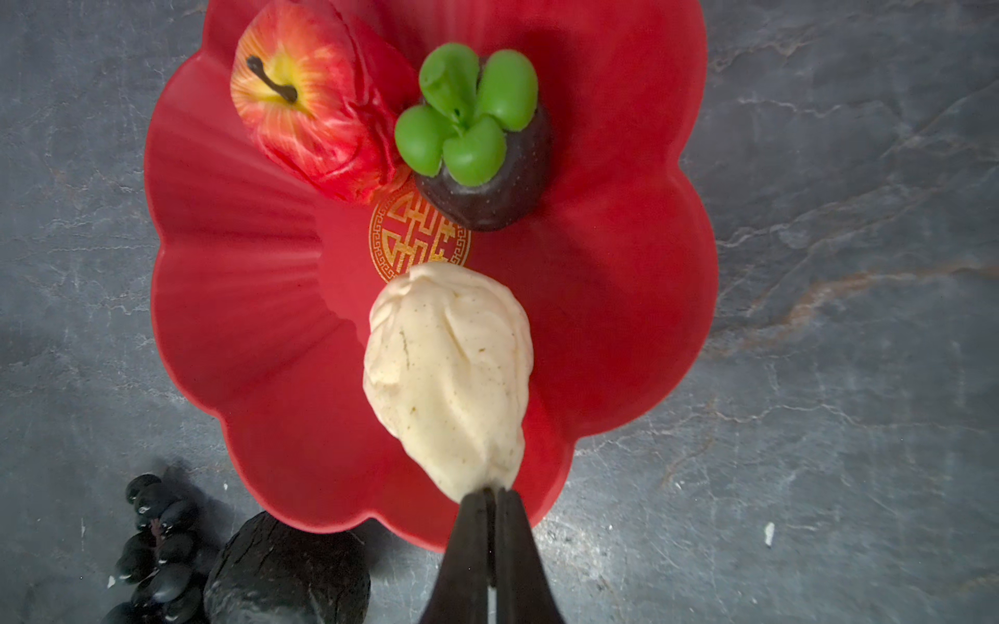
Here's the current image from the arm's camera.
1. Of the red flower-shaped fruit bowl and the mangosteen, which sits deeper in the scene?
red flower-shaped fruit bowl
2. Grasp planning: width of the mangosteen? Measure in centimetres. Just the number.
5.6
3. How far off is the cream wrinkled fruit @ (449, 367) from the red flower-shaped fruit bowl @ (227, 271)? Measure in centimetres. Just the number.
15.5
